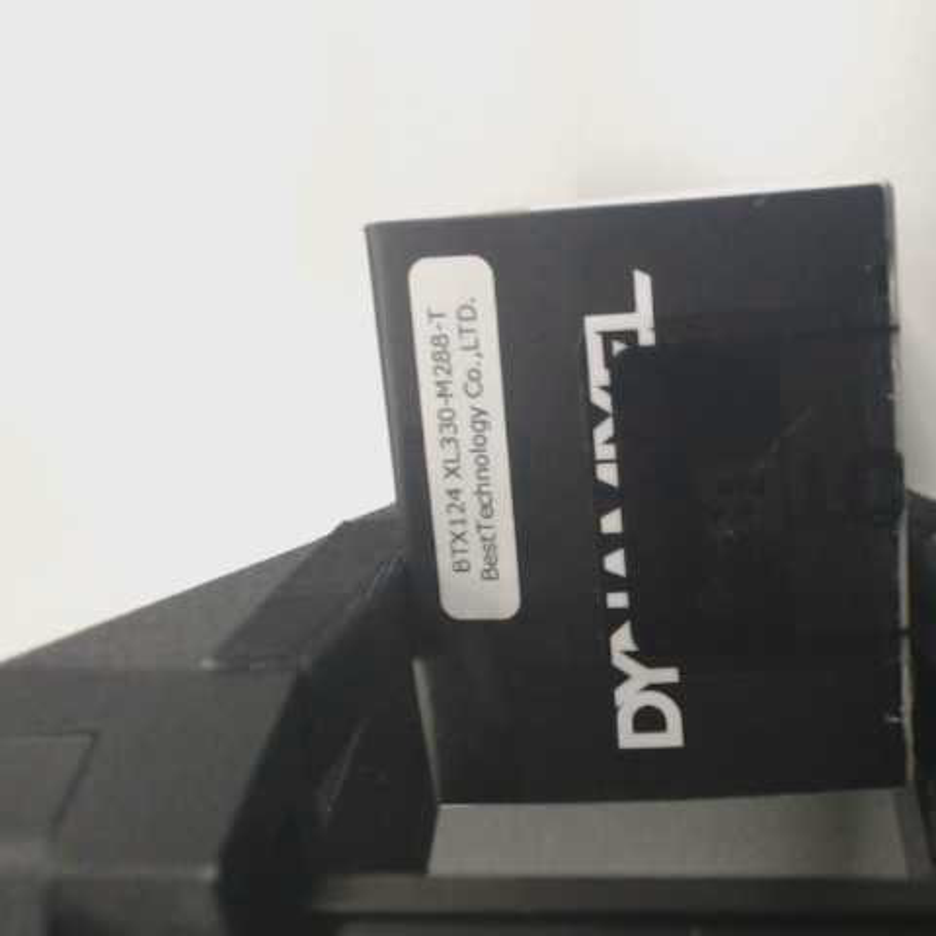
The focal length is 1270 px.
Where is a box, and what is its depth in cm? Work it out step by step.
Position in the image: (638, 394)
Edges: (627, 205), (672, 796)
Span in pixels = sqrt((672 - 627)**2 + (796 - 205)**2) = 593 px
True span ~ 5.8 cm
Depth = focal length * true span / span in pixels = 1270 * 5.8 / 593 = 12.4 cm
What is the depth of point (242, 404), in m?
0.19
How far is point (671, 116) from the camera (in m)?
0.17
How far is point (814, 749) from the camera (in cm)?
12.4
